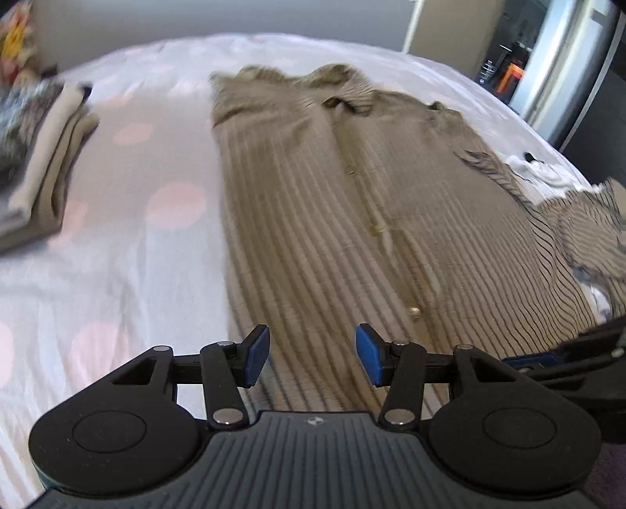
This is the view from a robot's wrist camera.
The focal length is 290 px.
**Question:** What distance separates the bed at (117, 243) from the camera? Answer in cm. Roughly is fine.
**Answer:** approx. 22 cm

**Question:** If I'm looking through this camera, how far away is pixel (274, 249)? Answer in cm. Roughly is fine.
**Answer:** approx. 24 cm

**Question:** In terms of distance to the camera, which is greater: pixel (463, 80) or pixel (234, 73)?
**Answer:** pixel (463, 80)

**Question:** What depth does the camera see pixel (231, 58) at? Answer in cm. Roughly is fine.
**Answer:** approx. 53 cm

**Question:** What distance is pixel (285, 206) from the camera at? Answer in cm. Roughly is fine.
**Answer:** approx. 27 cm

**Question:** Camera-to-pixel (457, 332) range? Answer in cm. Roughly is fine.
**Answer:** approx. 22 cm

**Question:** From where this photo was taken, how far away is pixel (439, 325)? Answer in cm. Roughly is fine.
**Answer:** approx. 22 cm

